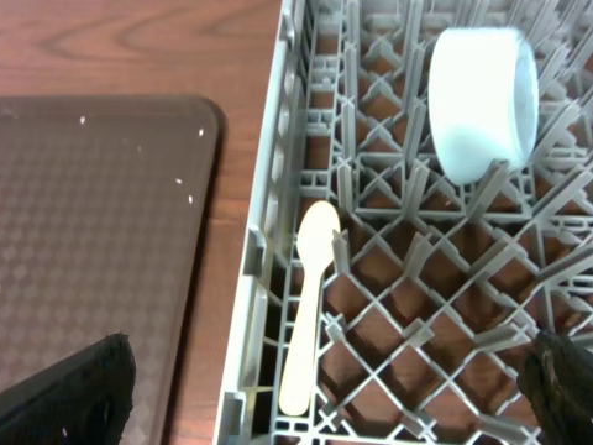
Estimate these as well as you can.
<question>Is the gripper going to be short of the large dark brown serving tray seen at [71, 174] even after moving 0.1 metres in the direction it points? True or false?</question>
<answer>True.</answer>
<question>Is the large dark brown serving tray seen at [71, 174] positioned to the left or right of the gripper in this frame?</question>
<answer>Left.</answer>
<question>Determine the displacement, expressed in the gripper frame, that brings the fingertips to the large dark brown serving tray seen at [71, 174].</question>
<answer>Left by 0.255 metres; down by 0.052 metres; forward by 0.308 metres.</answer>
